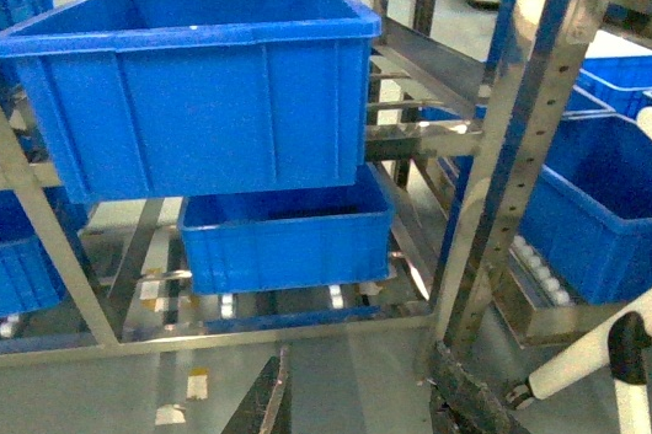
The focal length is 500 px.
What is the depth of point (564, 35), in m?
0.638
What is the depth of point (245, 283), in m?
1.020
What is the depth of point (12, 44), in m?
0.425
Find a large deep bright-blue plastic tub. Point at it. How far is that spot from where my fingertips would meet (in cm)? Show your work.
Where the fingertips would meet: pixel (357, 377), depth ≈ 10.0 cm
Large deep bright-blue plastic tub: pixel (208, 84), depth ≈ 46.6 cm
Forward = object depth − fingertip depth = 46.6 − 10.0 = 36.6 cm
Right of the fingertips ≈ -10.8 cm
Down from the fingertips ≈ -19.2 cm
Distance = √(forward² + right² + down²) = √(36.6² + (-10.8)² + (-19.2)²) = 42.7 cm
